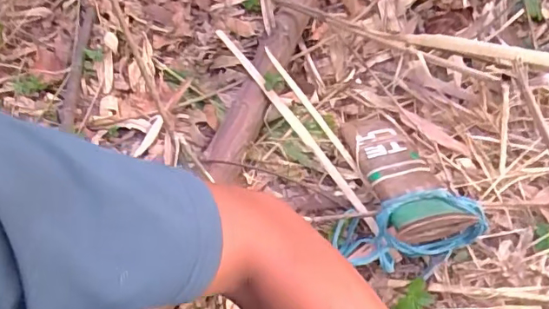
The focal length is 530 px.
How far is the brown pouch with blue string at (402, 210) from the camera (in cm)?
74.9
